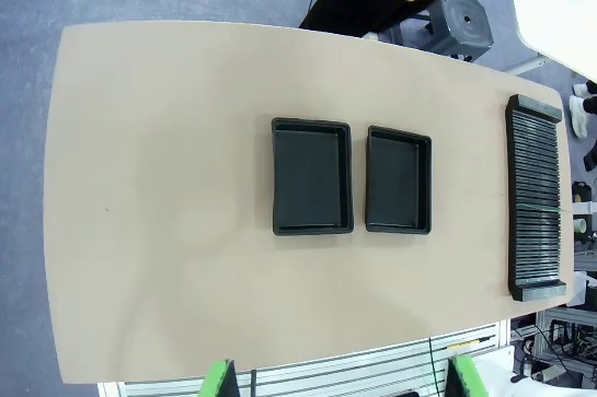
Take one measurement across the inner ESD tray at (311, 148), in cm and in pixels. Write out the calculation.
Actual span ≈ 12.7 cm
Edges: (276, 176), (350, 175)
Apparent span = √((350 - 276)² + (176 - 175)²) = 74 px
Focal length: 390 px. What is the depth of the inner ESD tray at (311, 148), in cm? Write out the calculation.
Distance = focal length · actual span / apparent span = 390 · 12.7 / 74 = 66.9 cm
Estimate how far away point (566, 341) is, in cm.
198.4
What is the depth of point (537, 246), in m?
0.872
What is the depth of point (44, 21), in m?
1.062
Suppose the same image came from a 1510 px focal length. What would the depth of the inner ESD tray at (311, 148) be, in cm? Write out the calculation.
Distance = focal length · actual span / apparent span = 1510 · 12.7 / 74 = 259.1 cm
